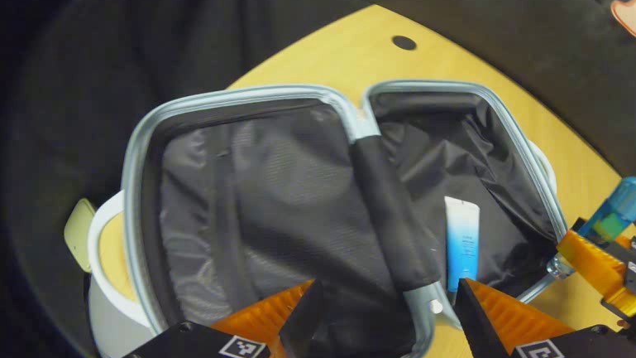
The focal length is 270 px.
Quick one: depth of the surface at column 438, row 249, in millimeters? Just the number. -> 263
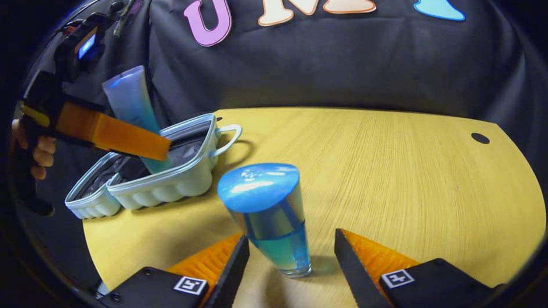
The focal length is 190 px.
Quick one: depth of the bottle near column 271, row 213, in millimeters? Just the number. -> 81
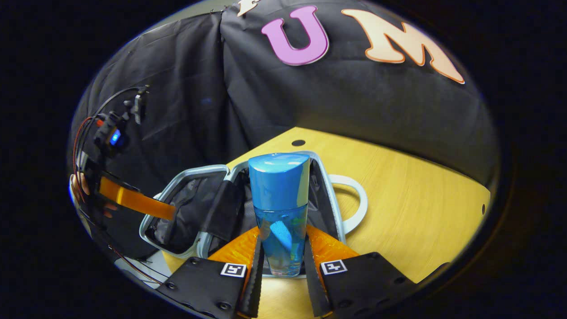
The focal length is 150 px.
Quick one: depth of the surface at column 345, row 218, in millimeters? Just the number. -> 245
